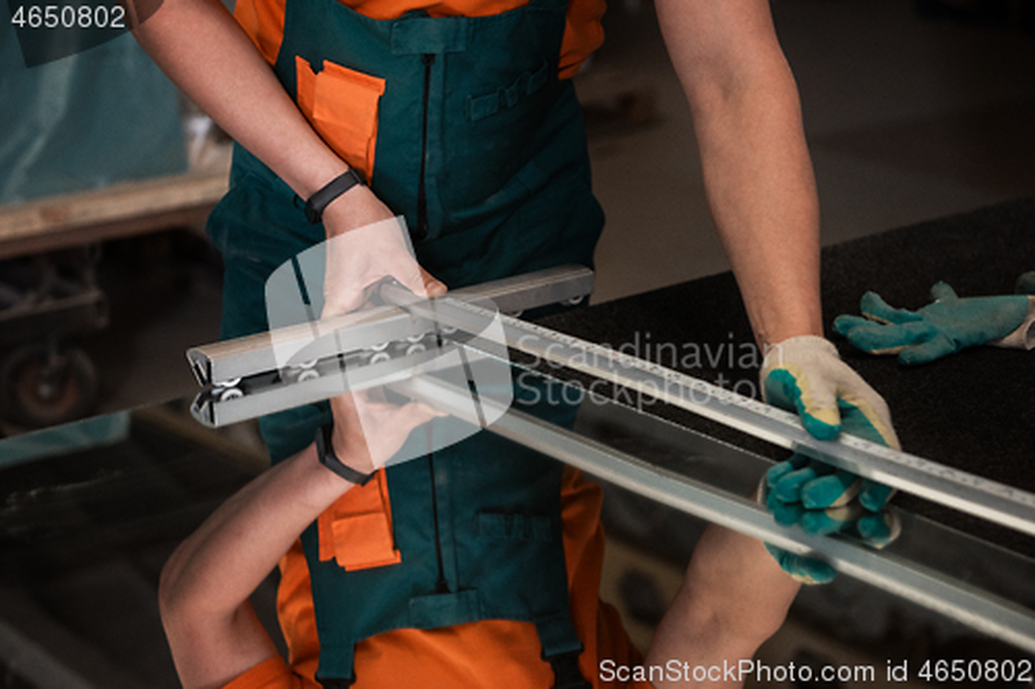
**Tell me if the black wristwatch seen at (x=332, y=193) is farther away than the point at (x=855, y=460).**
Yes.

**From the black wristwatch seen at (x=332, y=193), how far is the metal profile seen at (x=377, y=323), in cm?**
Approx. 15.6 centimetres.

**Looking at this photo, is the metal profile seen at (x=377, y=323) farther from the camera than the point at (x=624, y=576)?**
Yes.

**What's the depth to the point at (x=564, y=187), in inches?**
Approx. 61.9 inches.

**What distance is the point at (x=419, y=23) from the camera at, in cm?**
Approx. 136.3 centimetres.

